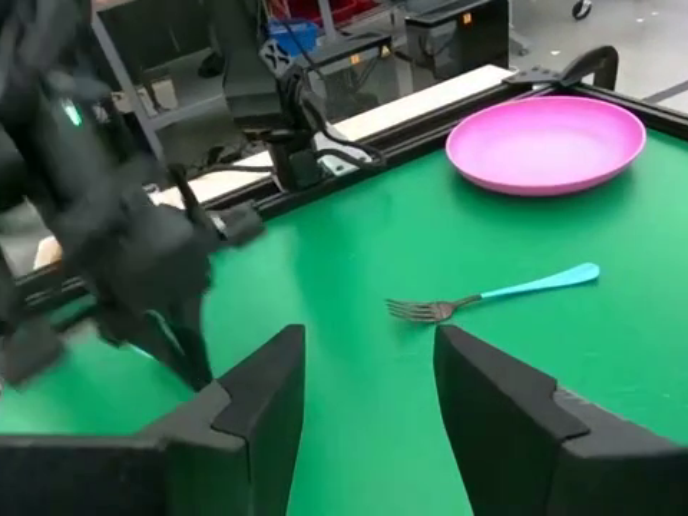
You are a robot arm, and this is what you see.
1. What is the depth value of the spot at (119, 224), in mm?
265mm
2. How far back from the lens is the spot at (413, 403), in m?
0.327m
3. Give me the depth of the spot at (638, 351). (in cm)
32.0cm
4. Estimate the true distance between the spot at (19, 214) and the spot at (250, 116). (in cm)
27.9cm
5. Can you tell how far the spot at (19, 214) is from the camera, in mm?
234mm
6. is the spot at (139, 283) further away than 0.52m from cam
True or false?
False
